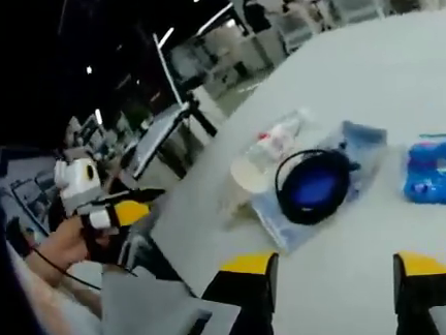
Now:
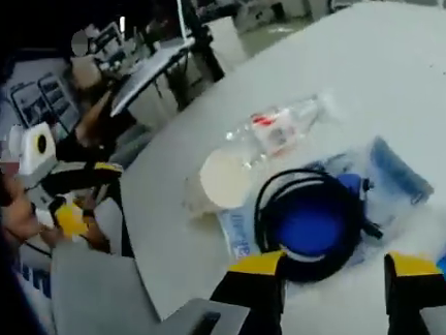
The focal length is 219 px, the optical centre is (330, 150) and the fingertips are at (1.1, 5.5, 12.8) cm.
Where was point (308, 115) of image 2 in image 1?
[294, 126]
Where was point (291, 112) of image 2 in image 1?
[282, 125]
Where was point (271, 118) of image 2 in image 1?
[270, 132]
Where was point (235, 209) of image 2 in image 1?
[262, 194]
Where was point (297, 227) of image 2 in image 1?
[307, 189]
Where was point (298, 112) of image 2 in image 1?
[287, 124]
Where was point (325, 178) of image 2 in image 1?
[316, 153]
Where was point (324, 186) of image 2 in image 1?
[317, 158]
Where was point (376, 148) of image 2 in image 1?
[345, 127]
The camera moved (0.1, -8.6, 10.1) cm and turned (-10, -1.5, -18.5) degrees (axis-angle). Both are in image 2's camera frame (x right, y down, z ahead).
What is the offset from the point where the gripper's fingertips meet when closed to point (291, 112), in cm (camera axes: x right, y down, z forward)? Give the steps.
In image 1: (282, 125)
Lens distortion: small
With the camera's turn undone = (282, 125) rotated by (10, 1.5, 18.5) degrees = (303, 72)
Parallax in y = 72 - 112 = -40 px
Pixels from centre = 72 - 150 = -78 px
Depth = (focal length × move down - pixels from centre × move ahead) / parallax = (219 × (-8.6) - (-78) × 10.1) / (-40) = (-1883.4 - (-787.8)) / (-40) = -1095.6 / (-40) = 27.4 cm
Right of the camera = (x - centre x) × depth / focal length = (291 - 330) × 27.4 / 219 = -4.9 cm
Down from the camera = (y - centre y) × depth / focal length = (112 - 150) × 27.4 / 219 = -4.8 cm
From the fingertips = (right, down, depth) - fingertips = (-4.9, -4.8, 27.4) - (1.1, 5.5, 12.8) = (-6.0, -10.3, 14.6) cm
Is that point where the fingertips would close? no
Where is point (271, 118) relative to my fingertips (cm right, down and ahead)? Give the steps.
In image 1: (270, 132)
Lens distortion: small
With the camera's turn undone = (270, 132) rotated by (10, 1.5, 18.5) degrees = (289, 75)
Parallax in y = 75 - 118 = -43 px
Pixels from centre = 75 - 150 = -75 px
Depth = (focal length × move down - pixels from centre × move ahead) / parallax = (219 × (-8.6) - (-75) × 10.1) / (-43) = (-1883.4 - (-757.5)) / (-43) = -1125.9 / (-43) = 26.2 cm
Right of the camera ≈ -7.4 cm
Down from the camera ≈ -3.9 cm
From the fingertips = (right, down, depth) - fingertips = (-7.4, -3.9, 26.2) - (1.1, 5.5, 12.8) = (-8.5, -9.4, 13.4) cm
Is that point where the fingertips would close? no
